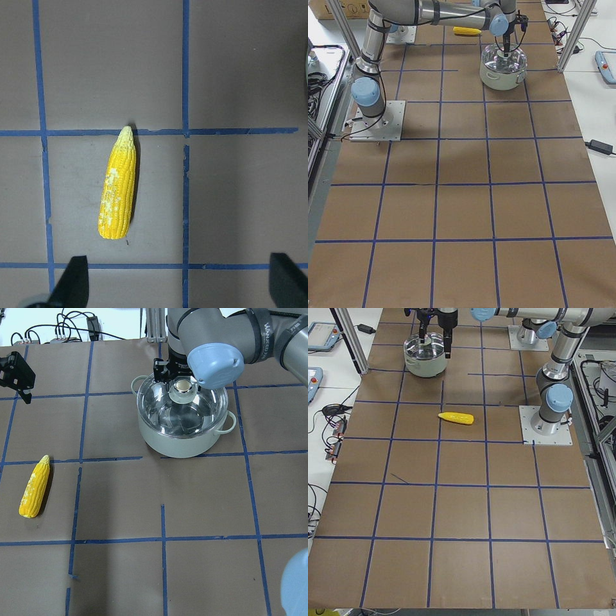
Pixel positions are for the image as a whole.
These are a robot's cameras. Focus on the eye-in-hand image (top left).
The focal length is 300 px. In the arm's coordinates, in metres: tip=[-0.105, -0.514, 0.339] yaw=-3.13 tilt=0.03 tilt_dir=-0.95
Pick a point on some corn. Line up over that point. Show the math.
Corn: at (118, 192)
Spot straight below the gripper: (165, 170)
Error right in the image ≈ -0.075 m
Error up in the image ≈ -0.027 m
Image right, in the arm's axes = (cos(yaw), sin(yaw)) = (cos(-3.13), sin(-3.13)) = (-1.000, -0.012)
Image up, in the arm's axes = (-sin(yaw), cos(yaw)) = (0.012, -1.000)
Move = error right × image right + error up × image up = -0.075 × (-1.000, -0.012) + (-0.027) × (0.012, -1.000) = (0.075, 0.028) m
New position = tip + move = (-0.105, -0.514) + (0.075, 0.028) = (-0.030, -0.486) m
Distance to move = √(0.075² + 0.028²) = 0.080 m
Already lined up (within 0.02 m)? 0.080 ≥ 0.02, so no
